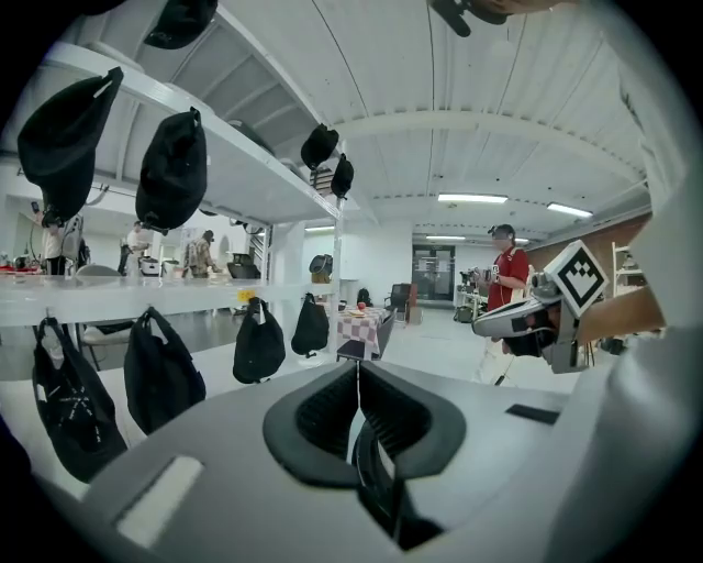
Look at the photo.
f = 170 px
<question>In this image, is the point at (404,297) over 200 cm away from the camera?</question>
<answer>Yes</answer>
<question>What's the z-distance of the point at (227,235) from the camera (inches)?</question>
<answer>It's about 114.1 in away.</answer>
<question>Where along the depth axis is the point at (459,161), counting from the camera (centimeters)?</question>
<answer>Roughly 193.9 cm.</answer>
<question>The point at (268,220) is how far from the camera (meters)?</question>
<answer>Maybe 1.045 m.</answer>
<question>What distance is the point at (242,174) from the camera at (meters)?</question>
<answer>The camera is 0.460 m from the point at (242,174).</answer>
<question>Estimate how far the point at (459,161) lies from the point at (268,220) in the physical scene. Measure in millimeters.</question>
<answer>About 2736 mm.</answer>
